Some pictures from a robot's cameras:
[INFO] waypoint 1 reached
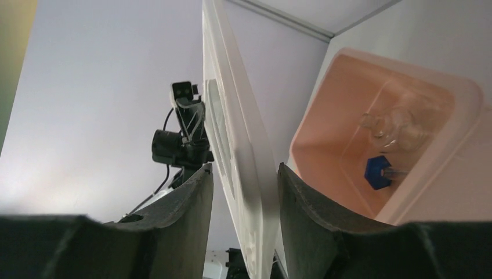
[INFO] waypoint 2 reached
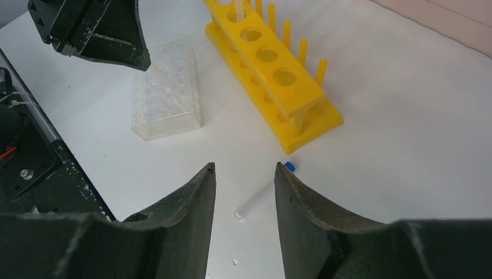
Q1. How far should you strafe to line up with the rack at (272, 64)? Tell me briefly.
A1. Best guess: 2.5 centimetres right.

